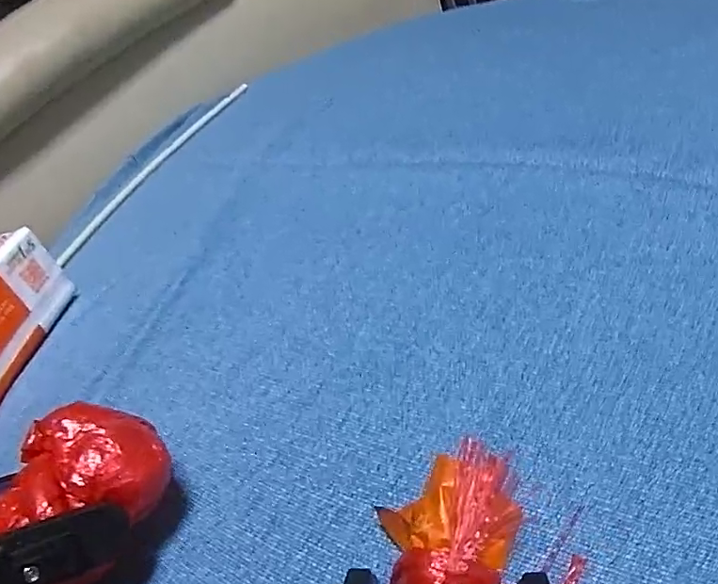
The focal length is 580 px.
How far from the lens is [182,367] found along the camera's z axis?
10.35 inches

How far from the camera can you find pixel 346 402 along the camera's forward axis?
7.90 inches

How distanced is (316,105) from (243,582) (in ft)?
1.374

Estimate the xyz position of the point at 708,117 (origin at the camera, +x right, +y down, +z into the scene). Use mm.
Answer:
(183, -108, 268)

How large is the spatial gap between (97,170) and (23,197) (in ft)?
0.301

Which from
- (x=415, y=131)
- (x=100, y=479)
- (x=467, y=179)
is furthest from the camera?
(x=415, y=131)

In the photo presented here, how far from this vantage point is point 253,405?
221mm

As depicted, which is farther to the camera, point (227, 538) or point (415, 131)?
point (415, 131)

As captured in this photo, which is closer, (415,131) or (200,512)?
(200,512)

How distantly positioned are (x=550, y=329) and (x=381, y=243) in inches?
4.13

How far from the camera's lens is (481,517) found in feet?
0.423

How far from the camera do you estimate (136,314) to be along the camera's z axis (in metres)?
0.329

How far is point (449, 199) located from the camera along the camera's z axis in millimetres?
281

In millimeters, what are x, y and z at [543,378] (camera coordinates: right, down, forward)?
(58, 26, 175)

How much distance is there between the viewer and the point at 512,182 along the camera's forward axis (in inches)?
10.78

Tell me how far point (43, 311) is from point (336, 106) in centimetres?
27.7

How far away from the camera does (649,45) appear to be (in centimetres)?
37.7

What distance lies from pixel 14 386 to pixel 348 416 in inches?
11.09

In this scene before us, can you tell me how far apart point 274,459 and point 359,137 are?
0.260 m

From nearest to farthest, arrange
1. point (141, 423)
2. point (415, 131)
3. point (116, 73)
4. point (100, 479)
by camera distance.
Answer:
point (100, 479) → point (141, 423) → point (415, 131) → point (116, 73)

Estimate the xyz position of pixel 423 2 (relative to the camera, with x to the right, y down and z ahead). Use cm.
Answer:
(9.0, -49.7, 89.3)

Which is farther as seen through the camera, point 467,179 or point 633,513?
point 467,179

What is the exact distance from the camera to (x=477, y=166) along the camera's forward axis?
0.299 metres
